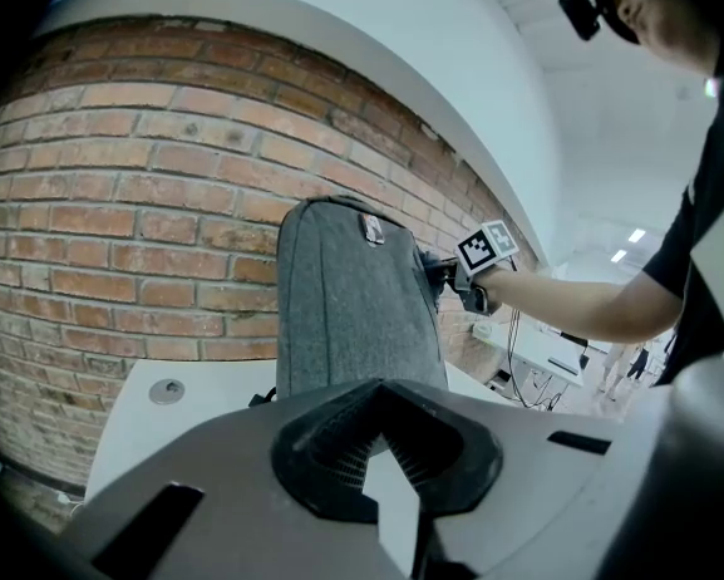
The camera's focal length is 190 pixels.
The distance from the camera to pixel (226, 249) is 30.3 centimeters.
Pixel (242, 177) has a depth from the camera of 28.1 centimeters.
Between pixel (223, 328) and pixel (365, 295), the more distant from the lens is pixel (223, 328).
